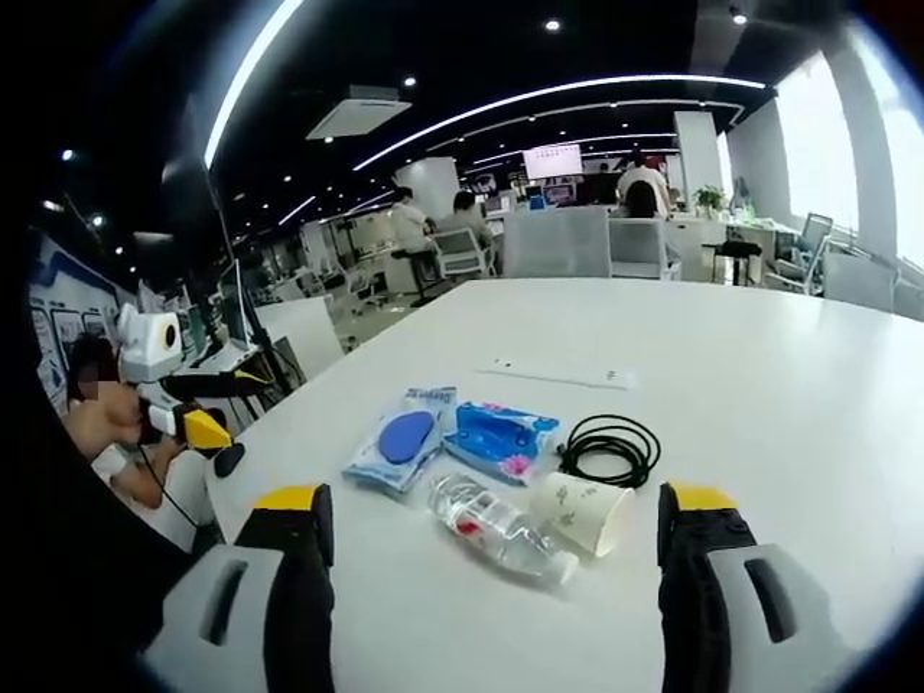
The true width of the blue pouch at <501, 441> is 0.090 meters.
